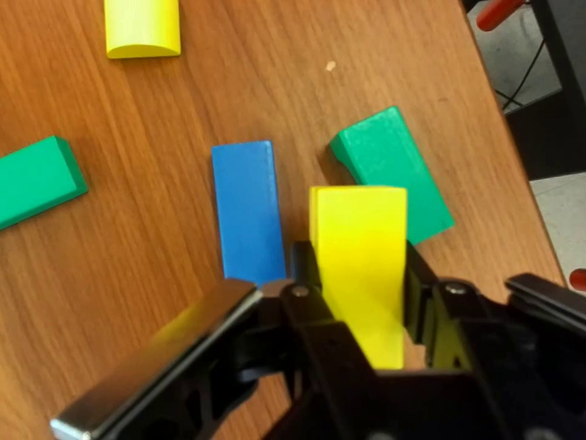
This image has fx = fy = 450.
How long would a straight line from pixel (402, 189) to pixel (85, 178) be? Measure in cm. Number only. 16.0
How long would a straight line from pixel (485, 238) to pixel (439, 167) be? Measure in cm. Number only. 4.4
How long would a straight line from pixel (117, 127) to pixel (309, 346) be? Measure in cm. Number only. 17.8
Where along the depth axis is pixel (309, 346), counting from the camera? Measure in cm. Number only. 9.4
